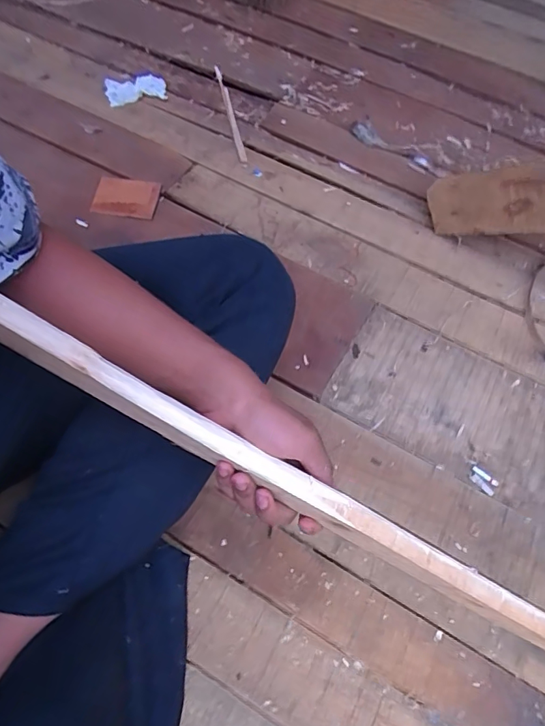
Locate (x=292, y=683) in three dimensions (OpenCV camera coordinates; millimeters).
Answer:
(20, 318, 467)

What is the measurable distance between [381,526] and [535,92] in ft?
3.846

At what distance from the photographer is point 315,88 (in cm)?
101.2

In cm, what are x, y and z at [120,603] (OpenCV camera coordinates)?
(-13.9, 22.2, 43.2)

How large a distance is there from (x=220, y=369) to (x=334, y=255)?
18.44 inches

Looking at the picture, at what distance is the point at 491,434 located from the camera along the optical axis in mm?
627

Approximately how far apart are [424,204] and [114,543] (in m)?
0.733

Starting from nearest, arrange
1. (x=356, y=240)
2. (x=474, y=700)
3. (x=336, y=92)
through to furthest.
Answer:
(x=474, y=700), (x=356, y=240), (x=336, y=92)

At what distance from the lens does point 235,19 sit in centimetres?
113.3

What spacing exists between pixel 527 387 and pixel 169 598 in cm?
55.2

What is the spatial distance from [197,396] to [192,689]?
1.012 feet

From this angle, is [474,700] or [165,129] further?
[165,129]

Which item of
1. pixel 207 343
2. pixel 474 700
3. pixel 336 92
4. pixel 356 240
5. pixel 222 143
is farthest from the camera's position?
pixel 336 92

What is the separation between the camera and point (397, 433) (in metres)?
0.622

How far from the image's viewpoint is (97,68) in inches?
39.21

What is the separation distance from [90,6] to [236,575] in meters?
1.304

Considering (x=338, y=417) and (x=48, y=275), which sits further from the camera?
(x=338, y=417)

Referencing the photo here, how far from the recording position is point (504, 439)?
0.625 metres

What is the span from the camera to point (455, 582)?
36.7 cm

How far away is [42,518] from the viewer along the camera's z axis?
42.0 cm

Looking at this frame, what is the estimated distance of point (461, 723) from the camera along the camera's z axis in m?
0.457

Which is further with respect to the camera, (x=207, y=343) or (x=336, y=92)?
(x=336, y=92)

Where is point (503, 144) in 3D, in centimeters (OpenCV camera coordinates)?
(49.0, -46.4, 99.7)
